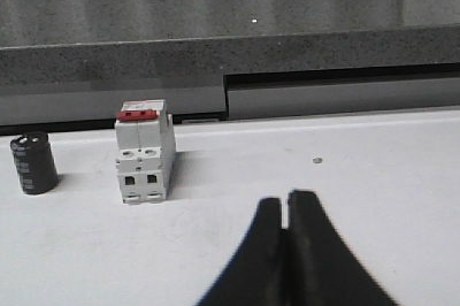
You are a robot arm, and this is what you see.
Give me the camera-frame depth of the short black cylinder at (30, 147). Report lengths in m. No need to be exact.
Close to 0.47 m.
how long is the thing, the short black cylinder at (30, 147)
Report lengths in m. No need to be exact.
It comes to about 0.05 m.
